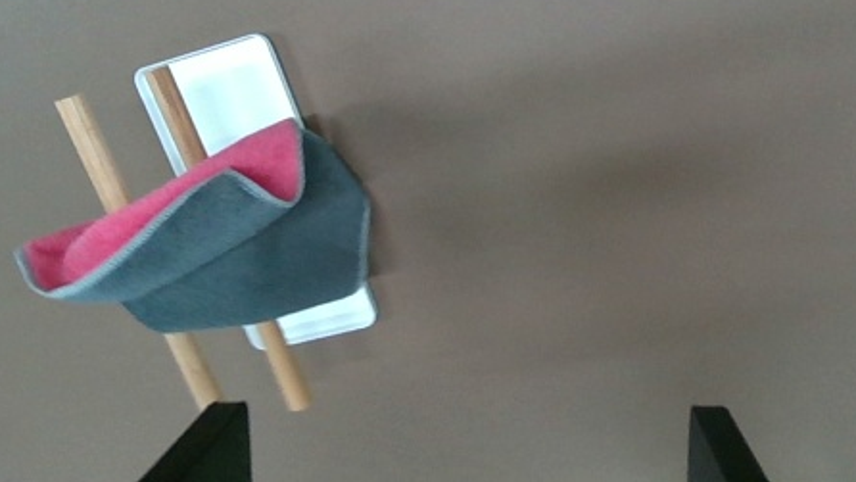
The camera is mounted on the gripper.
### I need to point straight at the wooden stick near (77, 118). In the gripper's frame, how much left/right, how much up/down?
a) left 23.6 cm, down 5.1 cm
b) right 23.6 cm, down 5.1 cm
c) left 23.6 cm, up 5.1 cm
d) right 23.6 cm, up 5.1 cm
c) left 23.6 cm, up 5.1 cm

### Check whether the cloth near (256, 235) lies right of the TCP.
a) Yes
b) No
b) No

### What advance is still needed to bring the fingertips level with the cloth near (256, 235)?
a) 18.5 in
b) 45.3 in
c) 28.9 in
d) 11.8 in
d) 11.8 in

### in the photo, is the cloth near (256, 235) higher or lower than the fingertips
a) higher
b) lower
a) higher

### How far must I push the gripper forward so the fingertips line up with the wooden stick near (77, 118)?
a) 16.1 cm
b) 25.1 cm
b) 25.1 cm

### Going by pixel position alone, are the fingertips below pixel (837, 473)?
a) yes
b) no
b) no

